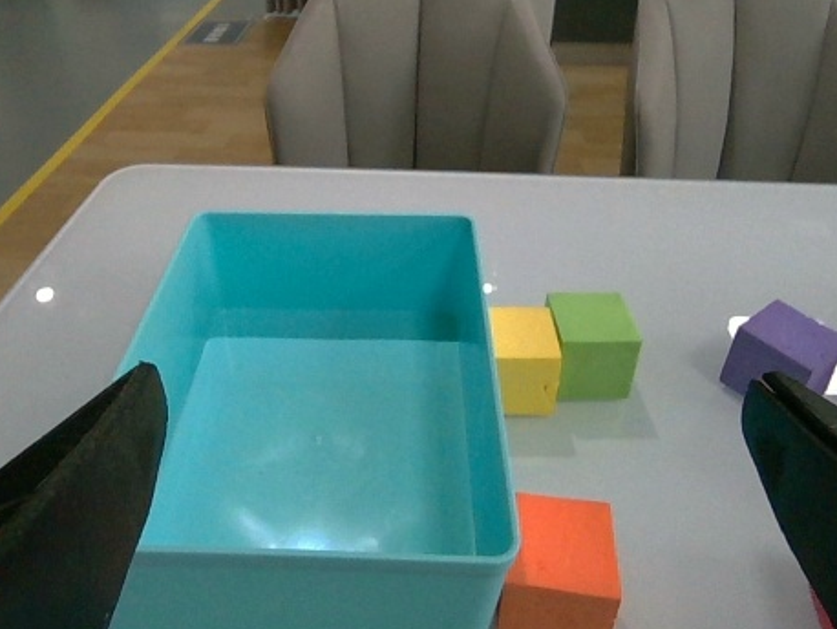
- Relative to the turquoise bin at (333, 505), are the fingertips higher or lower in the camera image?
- In the camera image, the fingertips appear higher than the turquoise bin at (333, 505).
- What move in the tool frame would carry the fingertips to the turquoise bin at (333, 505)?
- It's 4.2 centimeters to the left, 33.2 centimeters down and 26.0 centimeters forward in the gripper's frame.
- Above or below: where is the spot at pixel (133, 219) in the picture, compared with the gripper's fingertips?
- In the picture, the spot at pixel (133, 219) is above the gripper's fingertips.
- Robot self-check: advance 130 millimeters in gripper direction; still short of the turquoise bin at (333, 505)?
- Yes
